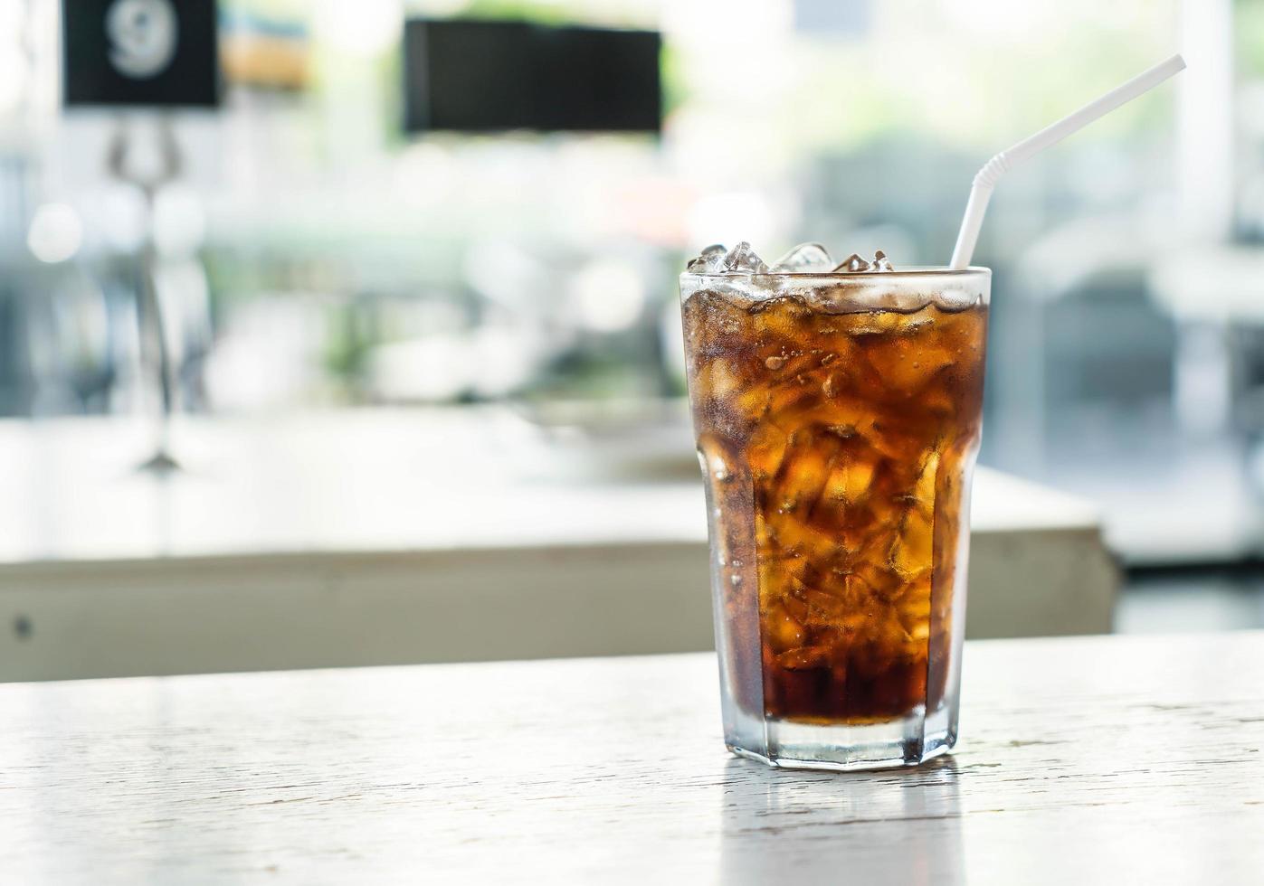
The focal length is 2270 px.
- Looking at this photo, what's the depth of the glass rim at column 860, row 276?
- 62.9 cm
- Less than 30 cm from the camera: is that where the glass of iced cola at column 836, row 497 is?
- no
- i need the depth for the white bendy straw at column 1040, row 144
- 64.8 cm
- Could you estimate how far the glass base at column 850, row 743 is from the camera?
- 63.9 cm
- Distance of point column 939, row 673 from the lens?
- 65.2 cm
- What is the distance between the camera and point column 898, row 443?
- 64.6 cm
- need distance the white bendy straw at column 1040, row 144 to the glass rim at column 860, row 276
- 6.9 cm
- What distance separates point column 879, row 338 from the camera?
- 63.7 cm
